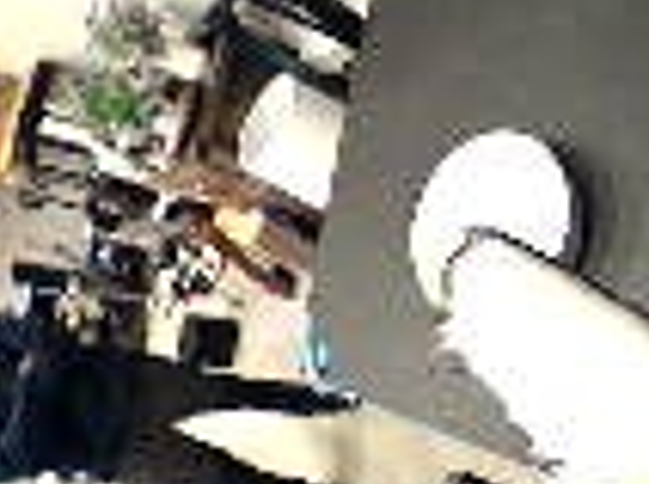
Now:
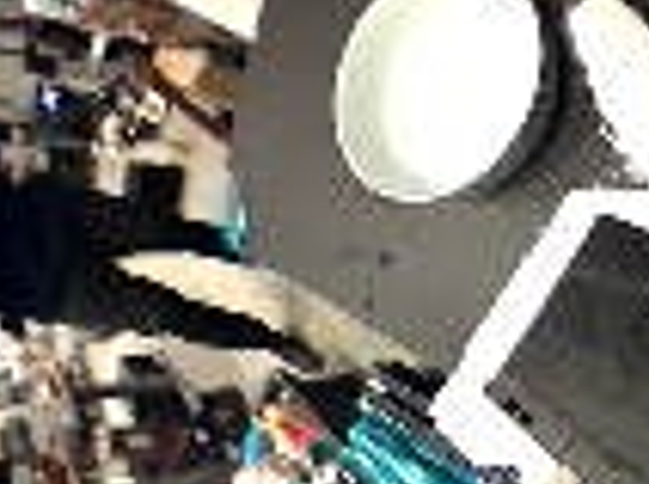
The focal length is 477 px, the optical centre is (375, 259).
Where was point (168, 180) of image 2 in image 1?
[223, 333]
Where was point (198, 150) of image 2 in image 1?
[254, 304]
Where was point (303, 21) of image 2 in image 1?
[373, 185]
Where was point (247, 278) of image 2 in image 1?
[302, 428]
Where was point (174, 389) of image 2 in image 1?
out of view
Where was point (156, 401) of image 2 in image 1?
out of view
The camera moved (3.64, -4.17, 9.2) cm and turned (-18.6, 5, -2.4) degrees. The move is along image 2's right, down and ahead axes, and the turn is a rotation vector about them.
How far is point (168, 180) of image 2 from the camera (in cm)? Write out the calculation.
Match in image 1: (223, 333)
Lens distortion: too large to triangulate
Estimated depth ≈ 281.6 cm
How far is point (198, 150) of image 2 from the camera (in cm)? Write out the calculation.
Match in image 1: (254, 304)
Lens distortion: too large to triangulate
Estimated depth ≈ 271.8 cm
